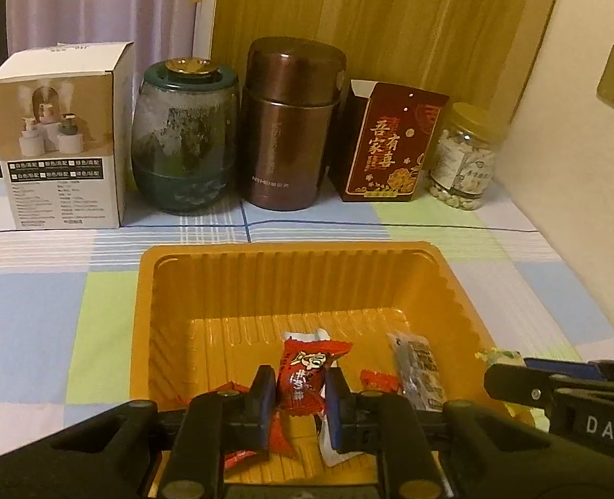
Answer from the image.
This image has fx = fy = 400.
Determine the distance from the surface at column 489, row 22 to the surface at column 390, row 76. Report lengths in inches. Answer in JSON. Answer: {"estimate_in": 7.3}
Is the gap between the camera and the surface at column 554, row 292 smaller than 30 inches? Answer in JSON. Answer: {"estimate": true}
Seen from the camera, which is farther off, the surface at column 390, row 76 or the surface at column 190, row 486? Answer in JSON. Answer: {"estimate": "surface at column 390, row 76"}
I need the actual distance from the surface at column 554, row 292 to the surface at column 105, row 192, not the on-screen one. Report lengths in inches. Answer in JSON. Answer: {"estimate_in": 22.2}
Is the gap between the camera and the surface at column 105, row 192 smaller than 7 inches? Answer in JSON. Answer: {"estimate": false}
Next: depth of the surface at column 489, row 22 minus depth of the surface at column 17, row 87. Report lengths in inches. Answer in JSON. Answer: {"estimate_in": 8.2}
